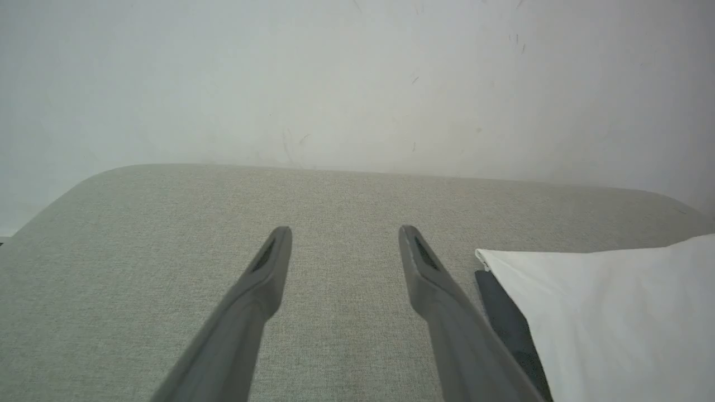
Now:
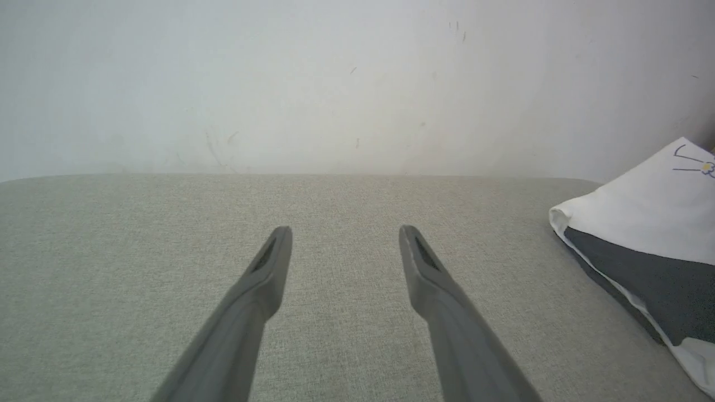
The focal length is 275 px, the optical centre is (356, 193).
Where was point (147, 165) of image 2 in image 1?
[221, 163]
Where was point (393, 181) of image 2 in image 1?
[441, 184]
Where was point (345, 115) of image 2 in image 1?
[396, 123]
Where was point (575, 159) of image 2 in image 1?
[635, 176]
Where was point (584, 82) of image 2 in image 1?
[644, 95]
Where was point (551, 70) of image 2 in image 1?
[607, 82]
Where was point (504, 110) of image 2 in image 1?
[556, 122]
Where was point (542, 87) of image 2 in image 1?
[597, 100]
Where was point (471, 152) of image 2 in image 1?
[520, 164]
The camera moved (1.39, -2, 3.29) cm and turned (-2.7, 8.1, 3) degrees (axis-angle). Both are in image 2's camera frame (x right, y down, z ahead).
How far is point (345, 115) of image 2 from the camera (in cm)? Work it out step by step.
Same point in image 1: (396, 123)
Lens distortion: small
Corrected for the turn = (396, 123) rotated by (2.7, -8.1, -3) degrees = (353, 109)
Parallax in x = 353 - 345 = 8 px, too small to triangulate
Depth ~ 48.6 cm
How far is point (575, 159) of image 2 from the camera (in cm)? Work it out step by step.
Same point in image 1: (635, 176)
Lens distortion: too large to triangulate
Depth ~ 70.2 cm
